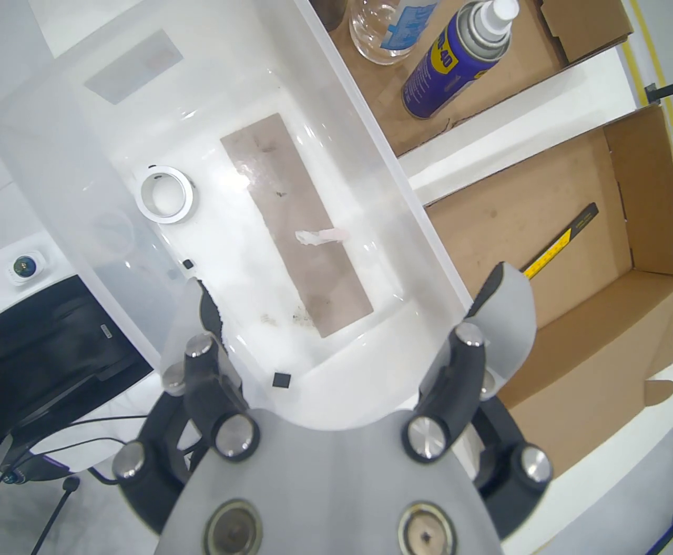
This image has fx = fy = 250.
Does the flat brown strip surpass 9 cm in width? True or false? false
Actual length of the flat brown strip, please. In centimeters, please. Use a full sentence. Based on the photo, the length of the flat brown strip is estimated at 21.5 cm.
